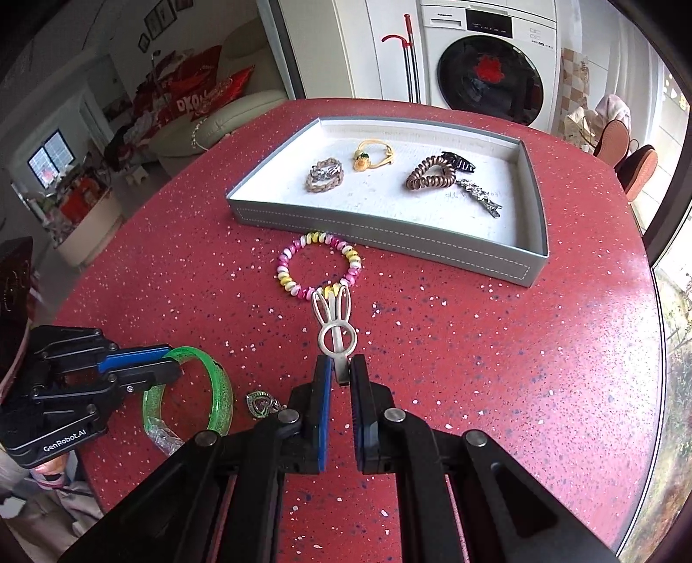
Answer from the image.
The estimated distance from the small silver heart pendant at [261, 403] to pixel [187, 453] is 10.3 cm.
The estimated distance from pixel [227, 463] to pixel [387, 209] is 23.0 cm.
The estimated distance from pixel [182, 315] to pixel [433, 252] is 22.4 cm.
